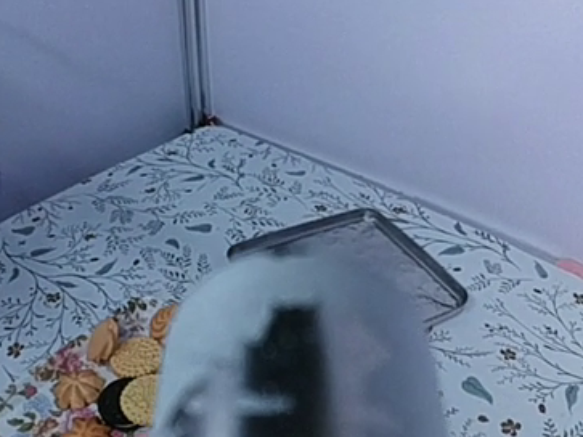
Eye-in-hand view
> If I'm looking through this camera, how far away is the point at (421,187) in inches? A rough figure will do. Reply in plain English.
Roughly 27 inches.
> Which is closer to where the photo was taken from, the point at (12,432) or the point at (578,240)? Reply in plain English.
The point at (12,432) is closest.
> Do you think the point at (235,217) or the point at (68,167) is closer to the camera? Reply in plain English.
The point at (235,217) is the nearer one.
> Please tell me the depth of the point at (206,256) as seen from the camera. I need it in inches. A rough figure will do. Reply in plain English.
I'd estimate 23 inches.
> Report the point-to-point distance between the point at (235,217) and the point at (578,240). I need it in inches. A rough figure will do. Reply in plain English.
Approximately 16 inches.
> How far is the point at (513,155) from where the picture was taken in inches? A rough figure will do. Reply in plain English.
About 23 inches.
